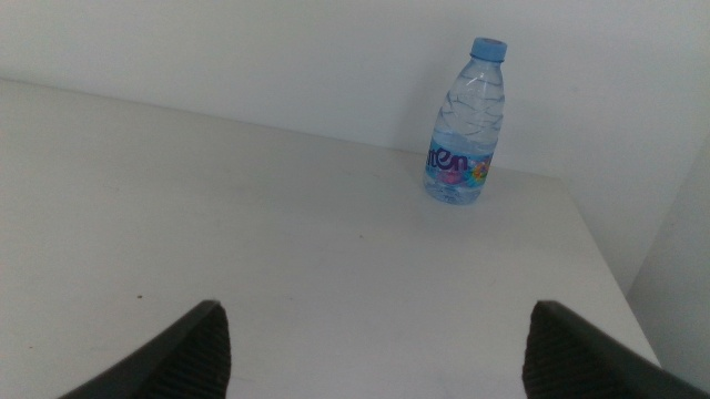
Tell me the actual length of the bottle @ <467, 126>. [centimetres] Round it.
About 17 centimetres

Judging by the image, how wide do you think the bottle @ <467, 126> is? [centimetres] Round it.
About 6 centimetres

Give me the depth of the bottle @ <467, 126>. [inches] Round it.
About 20 inches

